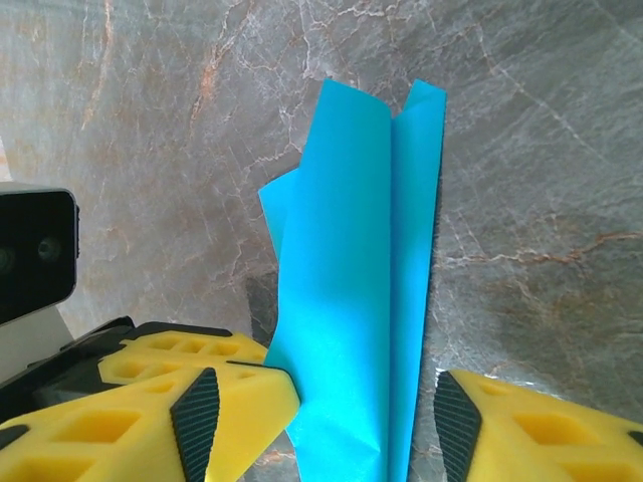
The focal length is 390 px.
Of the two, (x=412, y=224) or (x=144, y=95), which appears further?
(x=144, y=95)

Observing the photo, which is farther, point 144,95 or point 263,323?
point 144,95

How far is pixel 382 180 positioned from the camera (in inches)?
4.18

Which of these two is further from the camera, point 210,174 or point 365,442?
point 210,174

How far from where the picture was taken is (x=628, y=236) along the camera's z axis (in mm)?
78

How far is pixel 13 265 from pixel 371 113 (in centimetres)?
12.2

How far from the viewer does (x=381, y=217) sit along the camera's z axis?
0.11 meters

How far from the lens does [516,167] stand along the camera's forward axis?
9.0 centimetres

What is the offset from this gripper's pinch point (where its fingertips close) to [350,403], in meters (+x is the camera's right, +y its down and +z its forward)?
(0.007, 0.016, 0.027)

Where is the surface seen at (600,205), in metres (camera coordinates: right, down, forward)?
(0.057, -0.007, 0.080)

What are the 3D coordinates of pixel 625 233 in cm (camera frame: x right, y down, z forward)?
(6.0, -0.1, 7.8)

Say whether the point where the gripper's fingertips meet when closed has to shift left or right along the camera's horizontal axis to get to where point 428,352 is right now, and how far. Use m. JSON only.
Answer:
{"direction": "right", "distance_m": 0.030}

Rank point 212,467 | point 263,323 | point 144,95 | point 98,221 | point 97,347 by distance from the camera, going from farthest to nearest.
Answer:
1. point 98,221
2. point 144,95
3. point 263,323
4. point 97,347
5. point 212,467

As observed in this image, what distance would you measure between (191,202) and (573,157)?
0.17m

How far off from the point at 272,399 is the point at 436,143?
3.55 inches

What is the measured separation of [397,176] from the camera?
110 millimetres

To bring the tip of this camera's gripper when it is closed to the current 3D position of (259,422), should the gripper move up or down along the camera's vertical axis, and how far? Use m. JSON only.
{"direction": "down", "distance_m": 0.021}

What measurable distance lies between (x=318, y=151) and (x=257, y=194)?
0.06 meters

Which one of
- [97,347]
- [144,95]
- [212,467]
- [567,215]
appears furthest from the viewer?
[144,95]

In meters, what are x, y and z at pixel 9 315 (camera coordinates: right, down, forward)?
(-0.101, 0.025, 0.125)

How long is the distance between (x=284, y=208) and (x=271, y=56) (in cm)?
5.4

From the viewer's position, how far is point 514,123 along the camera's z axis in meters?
0.09

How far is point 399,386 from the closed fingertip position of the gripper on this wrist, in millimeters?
39

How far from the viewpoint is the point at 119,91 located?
0.24m

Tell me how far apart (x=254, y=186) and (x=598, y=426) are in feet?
0.43

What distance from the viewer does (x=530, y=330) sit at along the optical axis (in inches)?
3.74

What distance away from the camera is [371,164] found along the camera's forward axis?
4.11 inches
